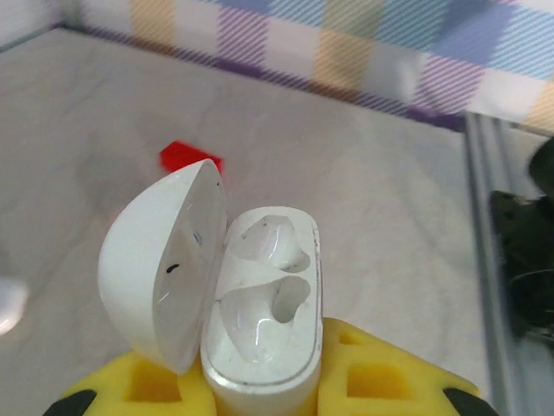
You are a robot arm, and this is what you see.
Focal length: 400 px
Prompt: Which object has the greater depth, the open charging case seen at (x=261, y=326) or the spot at pixel (x=235, y=65)?
Response: spot at pixel (x=235, y=65)

Prompt: Could you work out the distance between the spot at pixel (x=406, y=204) and the open charging case seen at (x=261, y=326) in centimetres? Digits only.
Response: 42.3

Prompt: camera distance: the spot at pixel (x=416, y=124) less than the spot at pixel (x=406, y=204)?
Response: Nope

